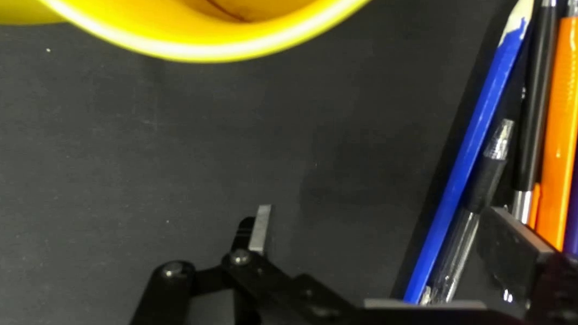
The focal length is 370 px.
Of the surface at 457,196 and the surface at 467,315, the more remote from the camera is the surface at 457,196.
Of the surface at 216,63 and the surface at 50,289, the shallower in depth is the surface at 216,63.
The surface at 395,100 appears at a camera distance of 15.4 centimeters.
